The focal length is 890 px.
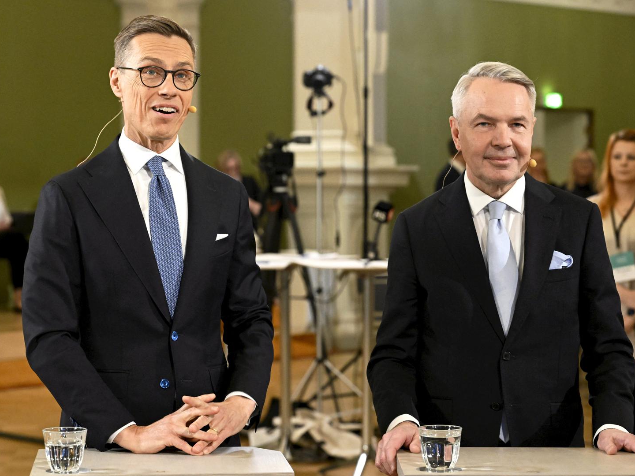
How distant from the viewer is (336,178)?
7.24 metres

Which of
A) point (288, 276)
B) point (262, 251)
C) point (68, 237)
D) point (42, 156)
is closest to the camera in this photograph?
point (68, 237)

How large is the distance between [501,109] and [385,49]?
251 inches

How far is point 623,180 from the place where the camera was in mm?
3882

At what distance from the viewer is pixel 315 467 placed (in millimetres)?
4156

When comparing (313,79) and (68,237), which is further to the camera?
(313,79)

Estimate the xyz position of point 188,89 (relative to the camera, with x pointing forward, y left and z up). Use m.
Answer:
(1.76, 0.26, 0.30)

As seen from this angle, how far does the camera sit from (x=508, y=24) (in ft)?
31.3

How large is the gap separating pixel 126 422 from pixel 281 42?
26.0 ft

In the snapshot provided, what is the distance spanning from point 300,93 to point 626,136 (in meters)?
3.91

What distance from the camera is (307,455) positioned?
4.32 m

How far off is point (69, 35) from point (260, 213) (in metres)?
3.19

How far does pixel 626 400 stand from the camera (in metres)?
1.71

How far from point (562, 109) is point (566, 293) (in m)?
8.60

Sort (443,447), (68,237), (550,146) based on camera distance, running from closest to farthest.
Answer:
(443,447) < (68,237) < (550,146)

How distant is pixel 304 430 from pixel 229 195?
2822 millimetres

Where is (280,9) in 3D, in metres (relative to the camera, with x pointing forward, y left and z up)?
(9.15, 0.38, 2.36)

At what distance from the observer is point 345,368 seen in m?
4.89

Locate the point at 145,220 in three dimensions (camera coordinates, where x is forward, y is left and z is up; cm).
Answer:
(175, 34, 3)

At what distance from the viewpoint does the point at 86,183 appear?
5.69 feet

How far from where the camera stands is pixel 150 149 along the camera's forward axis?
5.89 ft

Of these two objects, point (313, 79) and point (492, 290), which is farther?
point (313, 79)

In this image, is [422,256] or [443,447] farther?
[422,256]
